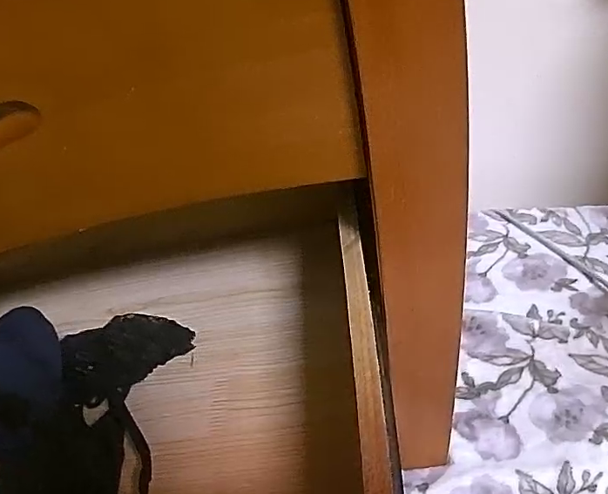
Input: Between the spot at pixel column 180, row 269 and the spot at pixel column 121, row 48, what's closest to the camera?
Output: That's the spot at pixel column 121, row 48.
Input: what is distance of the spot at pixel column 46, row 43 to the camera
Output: Maybe 204 mm.
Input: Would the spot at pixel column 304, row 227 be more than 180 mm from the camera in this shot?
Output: Yes
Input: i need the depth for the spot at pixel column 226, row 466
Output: Maybe 255 mm.
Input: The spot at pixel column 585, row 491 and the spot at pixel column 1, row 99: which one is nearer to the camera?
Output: The nearer one is the spot at pixel column 1, row 99.
